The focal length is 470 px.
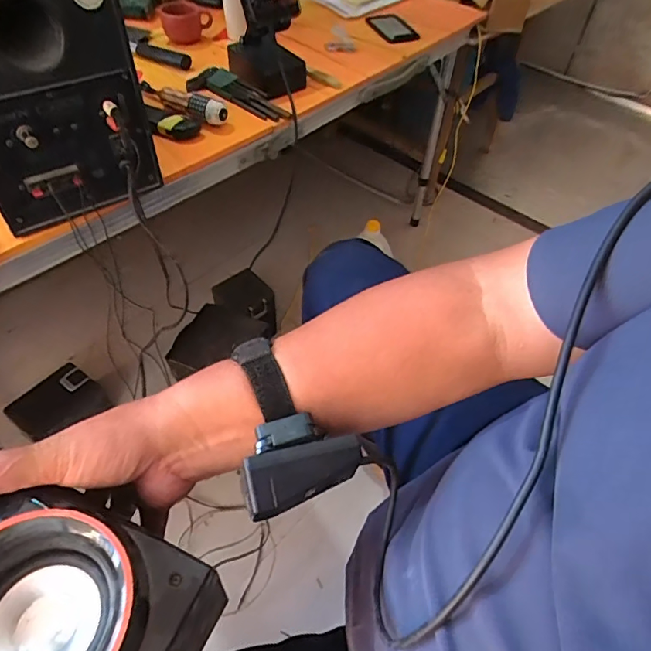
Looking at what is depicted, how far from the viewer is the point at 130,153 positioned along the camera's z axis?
468 millimetres

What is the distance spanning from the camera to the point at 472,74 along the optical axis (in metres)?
1.036

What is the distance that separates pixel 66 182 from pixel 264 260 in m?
0.811

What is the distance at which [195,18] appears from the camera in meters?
0.776

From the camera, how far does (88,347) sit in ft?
3.351

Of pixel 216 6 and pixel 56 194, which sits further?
pixel 216 6

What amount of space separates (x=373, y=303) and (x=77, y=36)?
354 millimetres

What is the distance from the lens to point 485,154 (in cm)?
145.4

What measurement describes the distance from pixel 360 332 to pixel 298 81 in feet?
1.788

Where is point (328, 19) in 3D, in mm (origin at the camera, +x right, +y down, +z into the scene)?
(6, -529, 816)

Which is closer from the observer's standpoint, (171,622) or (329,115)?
(171,622)

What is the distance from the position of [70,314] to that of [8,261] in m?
0.600

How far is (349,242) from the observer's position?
58.0 centimetres

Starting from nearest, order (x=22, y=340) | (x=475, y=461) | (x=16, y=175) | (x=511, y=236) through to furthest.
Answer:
1. (x=475, y=461)
2. (x=16, y=175)
3. (x=22, y=340)
4. (x=511, y=236)

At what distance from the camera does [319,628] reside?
74.9cm

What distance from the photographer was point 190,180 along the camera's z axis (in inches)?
23.78

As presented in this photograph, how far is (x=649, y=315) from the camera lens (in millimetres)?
207

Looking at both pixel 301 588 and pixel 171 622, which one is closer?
pixel 171 622

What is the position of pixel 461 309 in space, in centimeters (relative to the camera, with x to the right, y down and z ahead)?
(8.2, -1.0, 28.4)

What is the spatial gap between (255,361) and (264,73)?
22.02 inches

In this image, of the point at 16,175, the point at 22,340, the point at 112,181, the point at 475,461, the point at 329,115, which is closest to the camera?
the point at 475,461

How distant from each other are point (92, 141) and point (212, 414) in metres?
0.339

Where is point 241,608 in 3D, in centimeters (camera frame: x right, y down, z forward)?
(-12.9, 43.6, 72.5)
